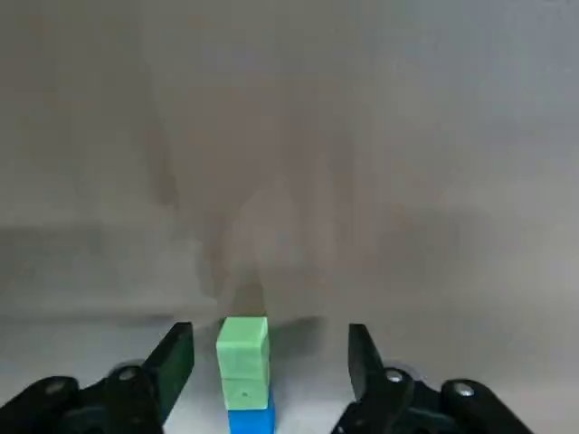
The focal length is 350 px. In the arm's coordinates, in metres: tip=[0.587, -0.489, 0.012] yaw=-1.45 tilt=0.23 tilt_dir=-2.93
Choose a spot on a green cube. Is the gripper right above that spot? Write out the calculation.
Green cube: pixel (242, 346)
Going straight down, the gripper lands at: (272, 333)
Gap right in the picture ≈ -0.012 m
Gap up in the picture ≈ 0.004 m
Picture right, in the arm's axes = (cos(yaw), sin(yaw)) = (cos(-1.45), sin(-1.45)) = (0.121, -0.993)
Picture up, in the arm's axes = (-sin(yaw), cos(yaw)) = (0.993, 0.121)
Move = gap right × picture right + gap up × picture up = -0.012 × (0.121, -0.993) + 0.004 × (0.993, 0.121) = (0.003, 0.012) m
Target = tip + move = (0.587, -0.489) + (0.003, 0.012) = (0.590, -0.477) m
Distance to move = √(0.003² + 0.012²) = 0.012 m
Lined up (within 0.02 m)? 0.012 < 0.02, so yes
